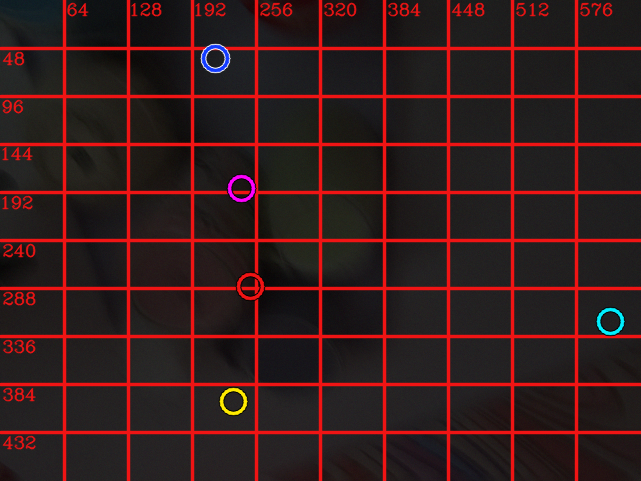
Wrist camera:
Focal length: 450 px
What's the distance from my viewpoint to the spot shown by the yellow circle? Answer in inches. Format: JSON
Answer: {"estimate_in": 20.0}
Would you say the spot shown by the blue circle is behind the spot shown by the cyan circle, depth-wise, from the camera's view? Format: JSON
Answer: {"estimate": false}
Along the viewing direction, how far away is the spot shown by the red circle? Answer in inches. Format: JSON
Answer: {"estimate_in": 10.9}
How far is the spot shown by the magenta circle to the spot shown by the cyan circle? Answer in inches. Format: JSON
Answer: {"estimate_in": 13.3}
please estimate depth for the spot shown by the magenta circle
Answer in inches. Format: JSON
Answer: {"estimate_in": 12.4}
